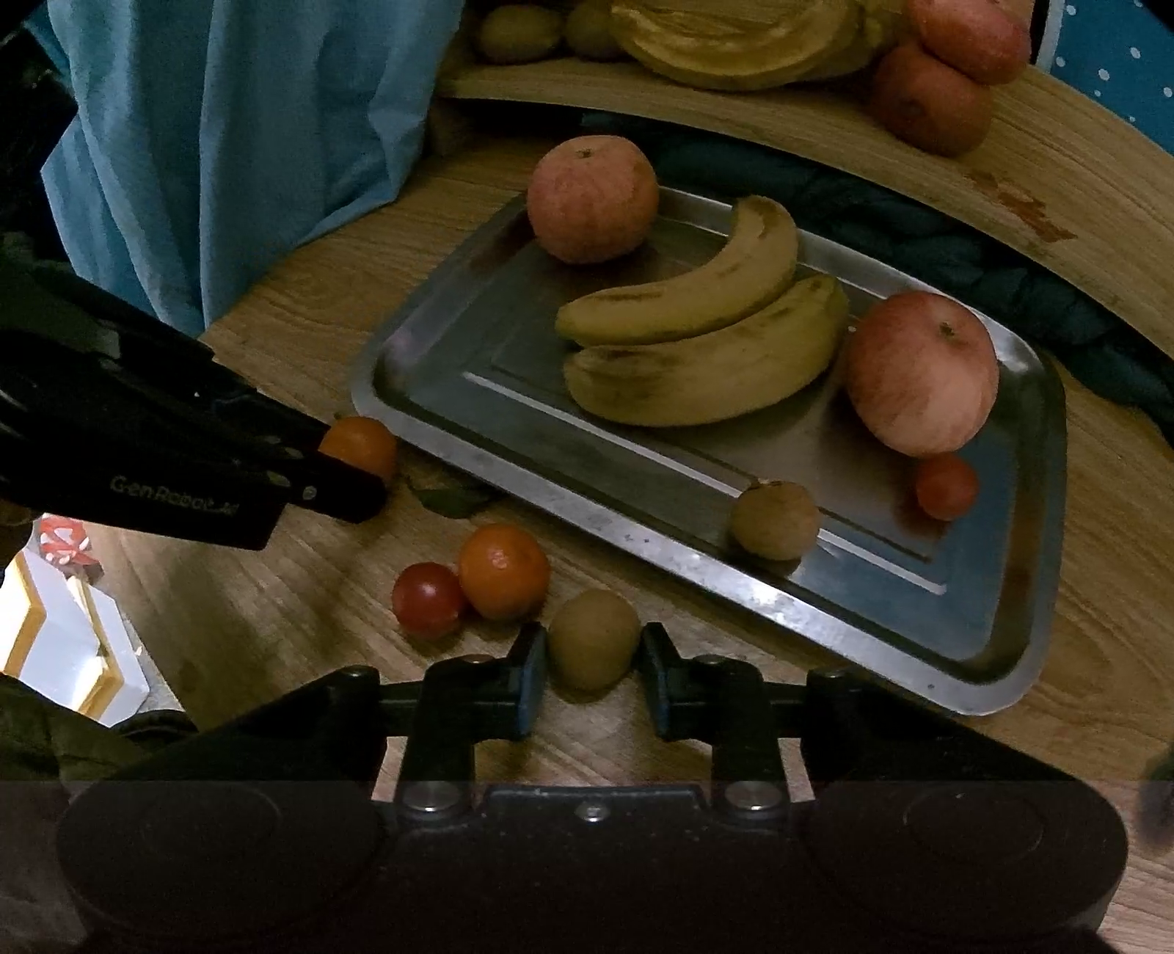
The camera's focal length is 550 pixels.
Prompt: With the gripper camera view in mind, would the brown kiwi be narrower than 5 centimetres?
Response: yes

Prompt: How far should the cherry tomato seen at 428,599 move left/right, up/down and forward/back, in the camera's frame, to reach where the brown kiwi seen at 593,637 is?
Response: right: 5.2 centimetres, down: 0.6 centimetres and back: 2.2 centimetres

